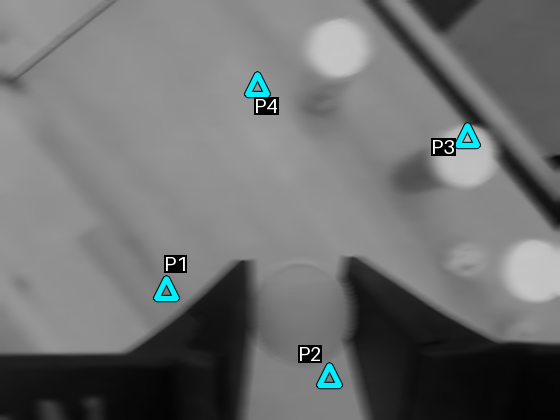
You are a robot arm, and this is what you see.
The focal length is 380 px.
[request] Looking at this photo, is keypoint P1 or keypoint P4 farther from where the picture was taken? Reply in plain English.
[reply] Of the two, keypoint P1 and keypoint P4, the farther is keypoint P1.
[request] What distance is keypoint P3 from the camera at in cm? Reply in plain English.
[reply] In this image, the depth of keypoint P3 is roughly 16.5 cm.
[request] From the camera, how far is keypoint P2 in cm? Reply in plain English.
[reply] Keypoint P2 is at a depth of 21.8 cm.
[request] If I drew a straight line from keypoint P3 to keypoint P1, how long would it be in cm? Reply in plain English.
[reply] The segment joining keypoint P3 and keypoint P1 has a length of 20.6 cm.
